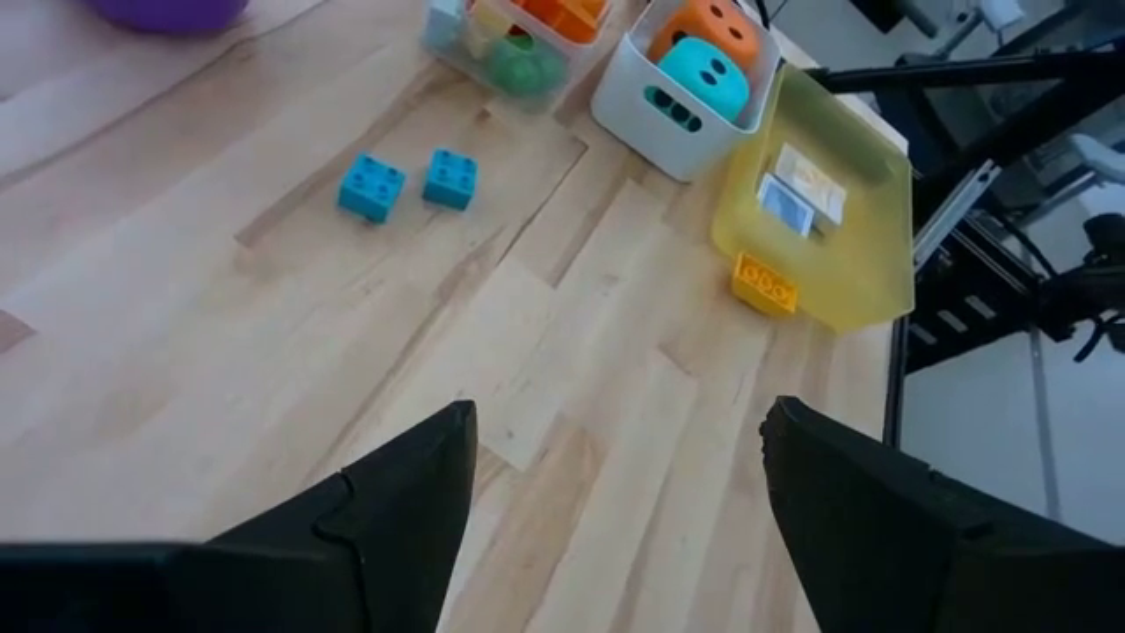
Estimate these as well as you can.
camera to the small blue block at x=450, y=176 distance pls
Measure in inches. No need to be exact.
15 inches
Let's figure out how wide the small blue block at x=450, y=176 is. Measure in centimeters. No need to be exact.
3 centimeters
